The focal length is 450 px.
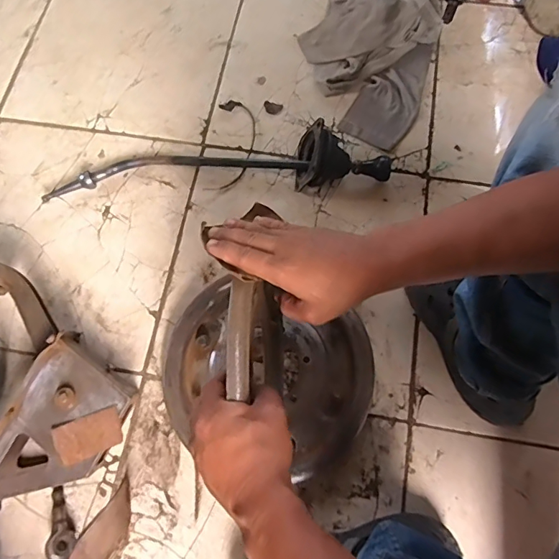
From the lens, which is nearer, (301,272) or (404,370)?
(301,272)

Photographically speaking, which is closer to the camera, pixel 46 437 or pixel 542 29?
pixel 46 437

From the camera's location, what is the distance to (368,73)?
2.577 ft

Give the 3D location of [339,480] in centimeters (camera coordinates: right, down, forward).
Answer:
(8.5, 27.7, 66.1)

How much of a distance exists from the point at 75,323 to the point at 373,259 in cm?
54.8

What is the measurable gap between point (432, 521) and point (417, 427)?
114 mm

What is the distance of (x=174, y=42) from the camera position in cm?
84.1

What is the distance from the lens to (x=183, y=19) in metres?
0.851

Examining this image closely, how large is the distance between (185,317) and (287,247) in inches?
13.41

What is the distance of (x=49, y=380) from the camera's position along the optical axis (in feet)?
2.113

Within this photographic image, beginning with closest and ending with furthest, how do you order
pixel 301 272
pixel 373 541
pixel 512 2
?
1. pixel 301 272
2. pixel 373 541
3. pixel 512 2

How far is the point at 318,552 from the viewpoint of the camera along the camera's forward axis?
0.307 m

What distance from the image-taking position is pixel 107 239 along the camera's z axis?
0.767 meters

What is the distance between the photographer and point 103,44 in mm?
842

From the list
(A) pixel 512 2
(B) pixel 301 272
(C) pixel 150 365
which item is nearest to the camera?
(B) pixel 301 272

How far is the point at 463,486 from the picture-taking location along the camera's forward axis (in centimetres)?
64.4

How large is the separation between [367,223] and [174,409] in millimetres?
410

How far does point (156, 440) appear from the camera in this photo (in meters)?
0.695

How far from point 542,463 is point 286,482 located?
472 millimetres

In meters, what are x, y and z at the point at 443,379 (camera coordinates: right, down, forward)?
(0.244, 0.145, 0.679)

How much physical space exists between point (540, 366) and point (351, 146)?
44.9 centimetres

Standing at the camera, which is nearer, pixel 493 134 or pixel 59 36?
pixel 493 134

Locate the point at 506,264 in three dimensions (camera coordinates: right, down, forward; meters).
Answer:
(0.170, -0.013, 0.332)
